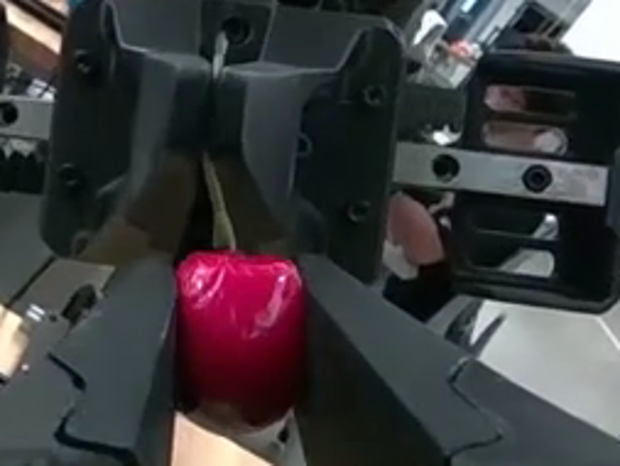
depth to the spot at pixel [493, 114] (inches) = 9
the spot at pixel [410, 430] observed depth (inches) = 3
the spot at pixel [457, 410] depth (inches) = 3
nearer of the spot at pixel [439, 432] and the spot at pixel [192, 38] = spot at pixel [439, 432]
